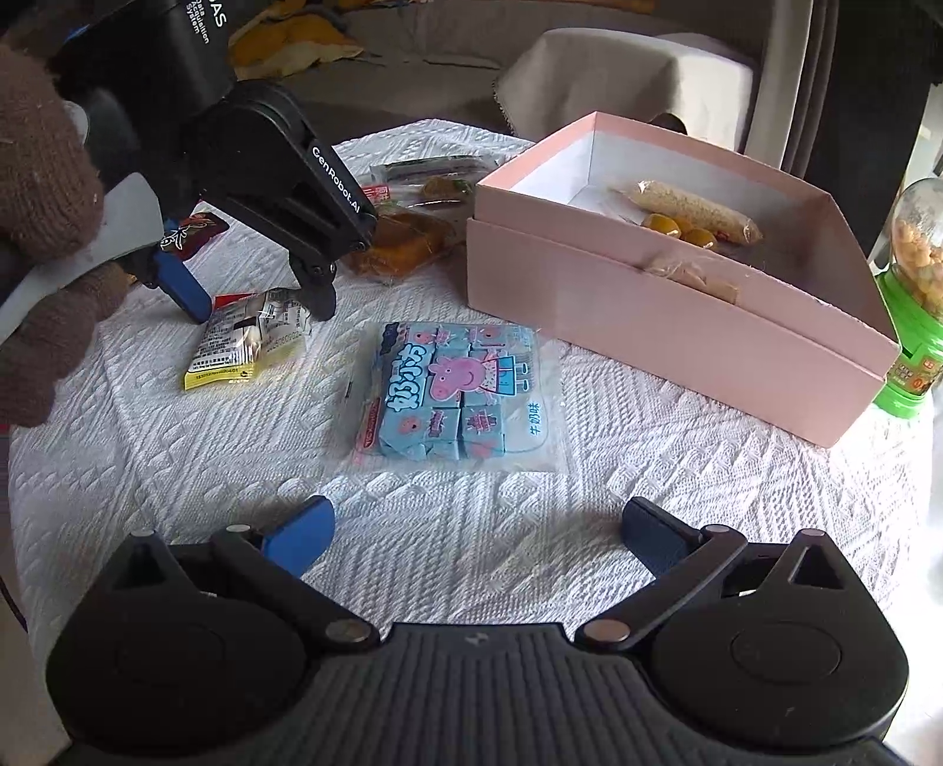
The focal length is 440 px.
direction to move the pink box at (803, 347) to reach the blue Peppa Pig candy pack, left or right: left
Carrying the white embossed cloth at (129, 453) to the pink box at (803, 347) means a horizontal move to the right in the frame.
